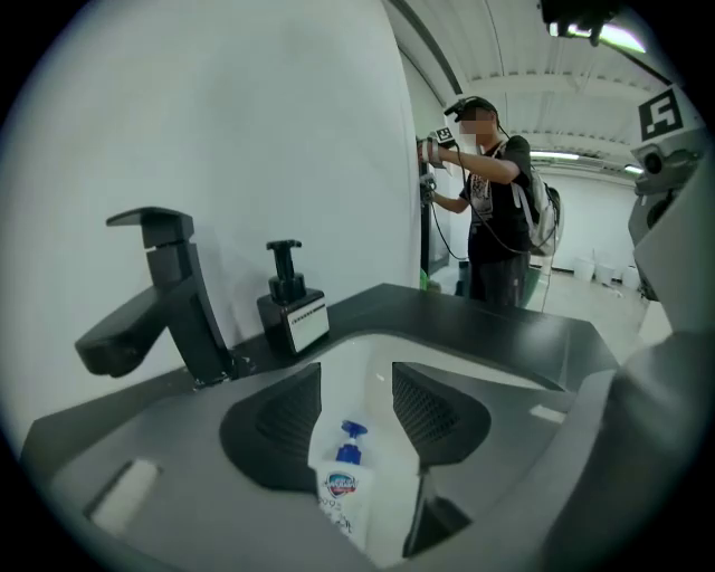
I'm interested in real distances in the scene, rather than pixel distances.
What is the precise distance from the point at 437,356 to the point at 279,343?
207mm

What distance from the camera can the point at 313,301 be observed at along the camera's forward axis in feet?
0.695

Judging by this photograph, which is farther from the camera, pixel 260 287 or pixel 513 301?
pixel 513 301

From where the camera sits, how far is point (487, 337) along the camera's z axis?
0.652ft

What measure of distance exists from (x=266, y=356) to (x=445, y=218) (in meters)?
1.975

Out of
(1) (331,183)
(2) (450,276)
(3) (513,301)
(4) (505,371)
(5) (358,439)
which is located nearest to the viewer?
(4) (505,371)

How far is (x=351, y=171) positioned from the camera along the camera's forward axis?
0.329 m

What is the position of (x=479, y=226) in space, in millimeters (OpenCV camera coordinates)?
(519, -253, 616)

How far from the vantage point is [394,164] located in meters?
0.440

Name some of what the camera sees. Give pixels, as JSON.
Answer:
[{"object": "bottle", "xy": [341, 487]}]

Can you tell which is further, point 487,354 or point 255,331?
point 255,331

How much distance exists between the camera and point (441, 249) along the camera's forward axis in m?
1.782

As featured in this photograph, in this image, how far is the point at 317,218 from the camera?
0.962 ft

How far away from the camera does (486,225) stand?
57.4 cm

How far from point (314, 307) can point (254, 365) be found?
10.7cm

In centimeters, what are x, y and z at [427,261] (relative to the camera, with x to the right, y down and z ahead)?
(57.4, -19.3, 136.0)

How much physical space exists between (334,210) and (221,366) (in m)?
0.310

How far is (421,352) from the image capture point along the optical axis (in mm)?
206
